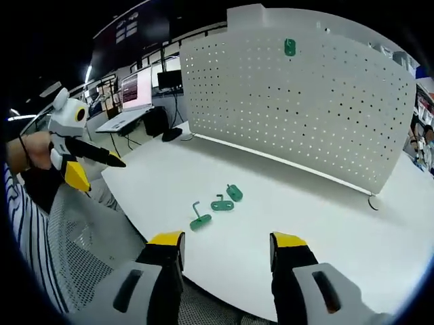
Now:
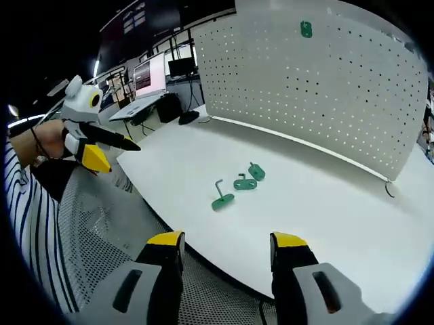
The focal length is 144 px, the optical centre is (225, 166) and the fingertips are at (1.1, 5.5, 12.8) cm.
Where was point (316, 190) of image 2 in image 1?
[294, 209]
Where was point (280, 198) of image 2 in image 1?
[257, 218]
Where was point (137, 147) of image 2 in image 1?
[122, 164]
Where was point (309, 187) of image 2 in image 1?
[287, 206]
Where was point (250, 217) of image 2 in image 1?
[227, 237]
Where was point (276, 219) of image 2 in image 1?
[254, 237]
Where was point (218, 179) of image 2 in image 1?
[195, 201]
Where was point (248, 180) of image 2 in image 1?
[225, 201]
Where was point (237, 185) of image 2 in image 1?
[214, 206]
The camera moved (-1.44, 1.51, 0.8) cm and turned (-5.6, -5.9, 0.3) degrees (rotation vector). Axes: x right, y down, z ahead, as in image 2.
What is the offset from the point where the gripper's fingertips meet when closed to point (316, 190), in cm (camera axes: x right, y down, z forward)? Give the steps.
Same point in image 1: (294, 209)
Lens distortion: too large to triangulate
Depth by eye ~ 24.9 cm
Right of the camera ~ 18.5 cm
Down from the camera ~ 4.9 cm
From the fingertips = (right, down, depth) - fingertips = (18.5, 4.9, 24.9) - (1.1, 5.5, 12.8) = (17.4, -0.6, 12.1) cm
Between the fingers? no
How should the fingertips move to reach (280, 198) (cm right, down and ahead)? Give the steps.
Same point in image 1: (257, 218)
Lens distortion: small
With the camera's turn undone = (257, 218) rotated by (5.6, 5.9, -0.3) degrees = (272, 204)
Parallax in x = 272 - 280 = -8 px, too small to triangulate
Depth by eye ~ 25.2 cm
Right of the camera ~ 10.3 cm
Down from the camera ~ 5.9 cm
From the fingertips = (right, down, depth) - fingertips = (10.3, 5.9, 25.2) - (1.1, 5.5, 12.8) = (9.2, 0.4, 12.4) cm
Between the fingers? no
